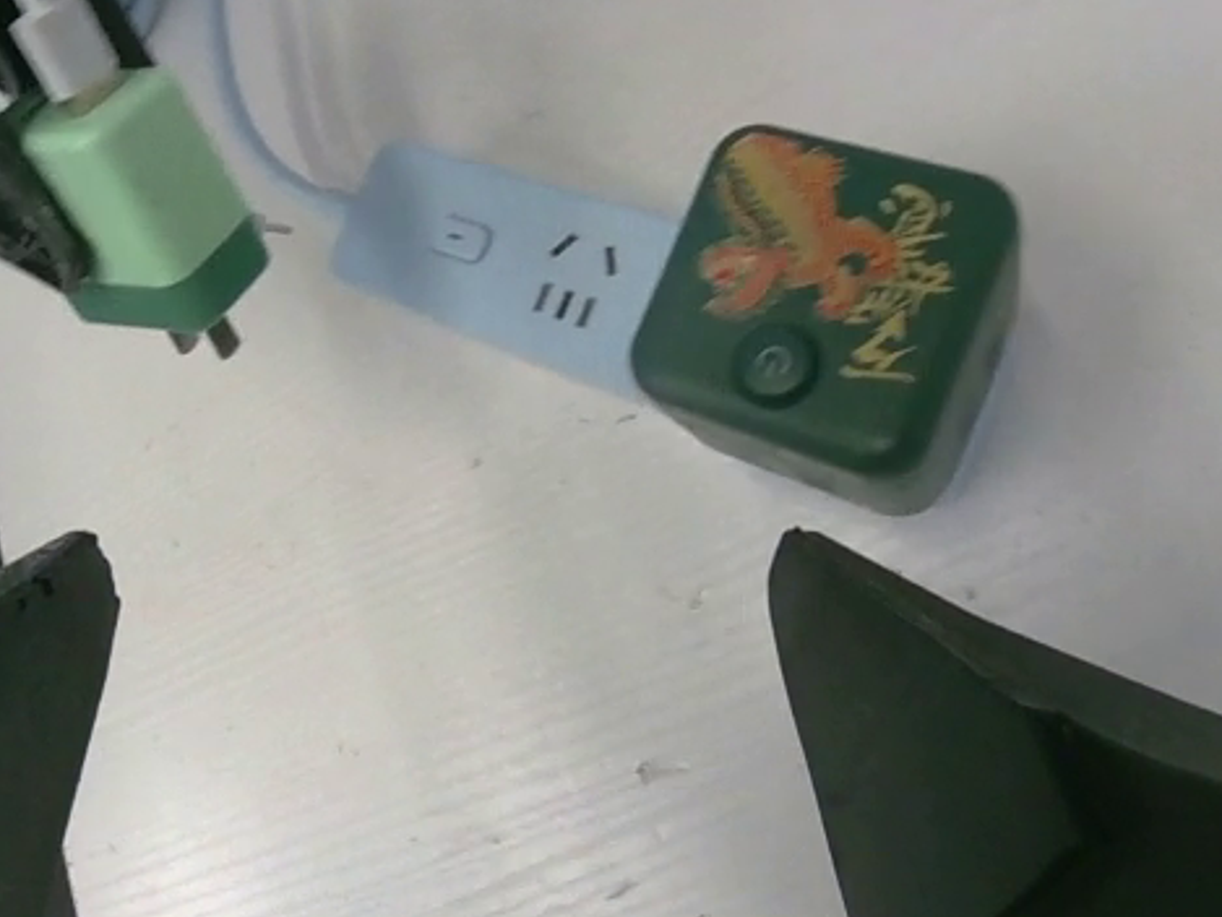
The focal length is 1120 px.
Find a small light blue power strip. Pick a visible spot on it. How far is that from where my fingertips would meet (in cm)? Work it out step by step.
Where the fingertips would meet: pixel (436, 545), depth ≈ 14.9 cm
Small light blue power strip: pixel (496, 251), depth ≈ 29.0 cm
Forward = object depth - fingertip depth = 29.0 - 14.9 = 14.1 cm
Right of the fingertips ≈ 1.4 cm
Down from the fingertips ≈ -6.0 cm
Total distance = √(forward² + right² + down²) = √(14.1² + 1.4² + (-6.0)²) = 15.4 cm
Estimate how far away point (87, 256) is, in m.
0.20
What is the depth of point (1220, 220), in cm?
24.3
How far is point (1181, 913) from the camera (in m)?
0.07
